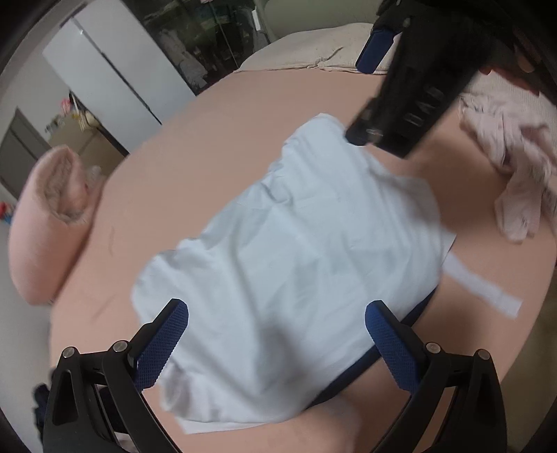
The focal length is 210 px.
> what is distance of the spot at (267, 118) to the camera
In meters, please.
0.430 meters, roughly.
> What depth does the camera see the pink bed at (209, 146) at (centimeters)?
About 47.1 centimeters.
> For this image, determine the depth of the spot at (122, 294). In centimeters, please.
That's 33.4 centimeters.
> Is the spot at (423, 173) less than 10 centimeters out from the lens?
no
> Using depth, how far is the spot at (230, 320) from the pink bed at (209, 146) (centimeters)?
Around 42.8 centimeters.
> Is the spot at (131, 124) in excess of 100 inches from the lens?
no
